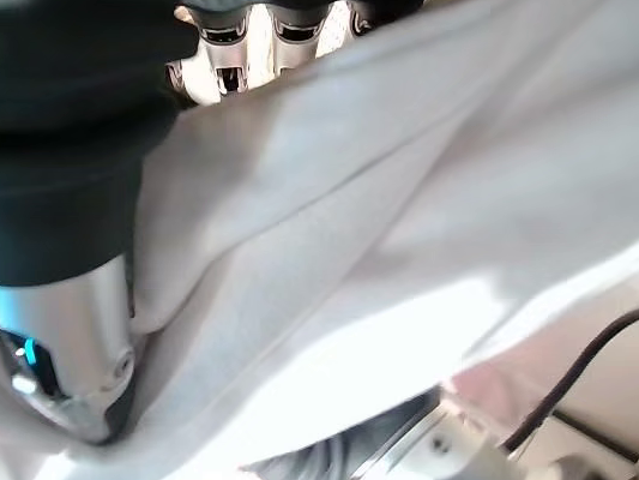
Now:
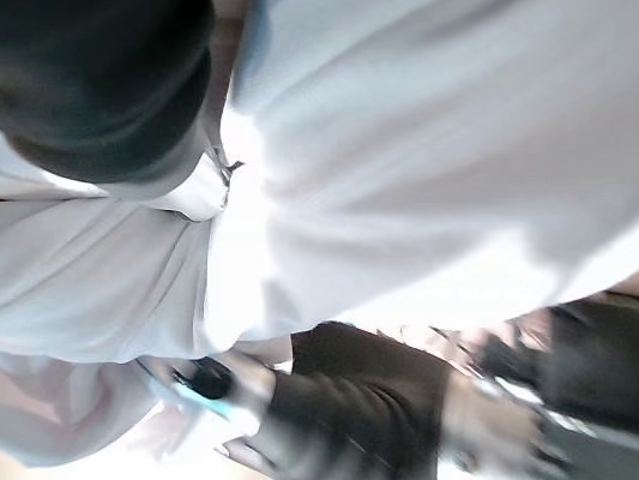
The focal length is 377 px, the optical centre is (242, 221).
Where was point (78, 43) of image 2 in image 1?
on the gripper
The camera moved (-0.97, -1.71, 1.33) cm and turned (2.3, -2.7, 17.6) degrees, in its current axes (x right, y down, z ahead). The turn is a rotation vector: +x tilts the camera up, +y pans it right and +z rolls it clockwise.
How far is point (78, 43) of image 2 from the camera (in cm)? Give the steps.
In image 1: it moves with the camera, so can't triangulate
Depth by eye ≈ 5.5 cm
